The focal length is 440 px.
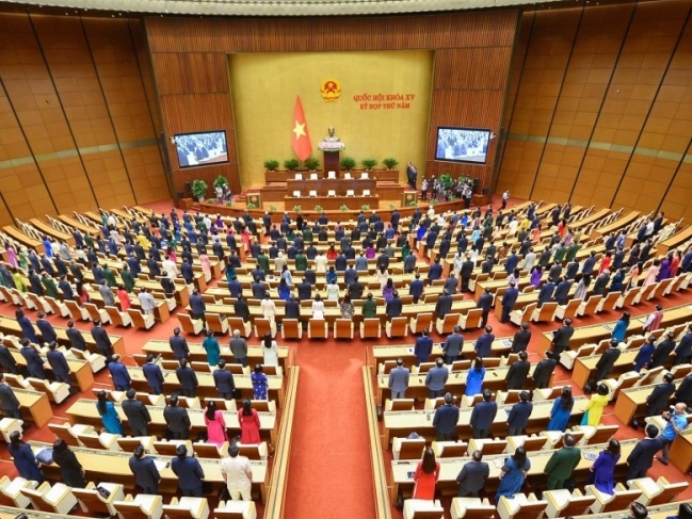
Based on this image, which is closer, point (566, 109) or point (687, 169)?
point (687, 169)

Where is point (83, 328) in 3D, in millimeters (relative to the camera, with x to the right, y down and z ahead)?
(-6824, 1813, 11128)

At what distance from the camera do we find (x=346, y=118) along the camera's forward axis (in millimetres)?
23864

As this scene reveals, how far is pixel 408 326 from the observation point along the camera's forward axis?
10691mm

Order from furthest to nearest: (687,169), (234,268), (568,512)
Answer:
1. (687,169)
2. (234,268)
3. (568,512)

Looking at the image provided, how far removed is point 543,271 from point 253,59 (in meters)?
17.7

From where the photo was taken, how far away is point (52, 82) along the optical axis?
753 inches

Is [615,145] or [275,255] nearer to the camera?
[275,255]

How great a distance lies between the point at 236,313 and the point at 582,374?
24.9 ft

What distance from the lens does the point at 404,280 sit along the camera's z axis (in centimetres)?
1218

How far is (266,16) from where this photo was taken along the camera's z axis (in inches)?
823

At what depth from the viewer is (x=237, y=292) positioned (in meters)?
11.0

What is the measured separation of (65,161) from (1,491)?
18.2m

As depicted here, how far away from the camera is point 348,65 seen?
74.7ft

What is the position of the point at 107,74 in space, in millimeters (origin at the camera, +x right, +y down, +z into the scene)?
(-11248, -8657, 20683)

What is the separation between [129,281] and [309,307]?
202 inches

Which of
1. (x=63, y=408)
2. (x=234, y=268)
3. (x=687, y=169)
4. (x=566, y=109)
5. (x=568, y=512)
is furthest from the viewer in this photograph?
(x=566, y=109)

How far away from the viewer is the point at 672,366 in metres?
9.18

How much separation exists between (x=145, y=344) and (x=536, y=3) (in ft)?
64.3

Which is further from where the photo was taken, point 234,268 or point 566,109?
point 566,109

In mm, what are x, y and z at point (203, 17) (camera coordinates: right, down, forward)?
(-6594, -11036, 20444)

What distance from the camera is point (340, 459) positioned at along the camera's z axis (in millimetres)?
6999

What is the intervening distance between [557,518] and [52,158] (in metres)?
22.4
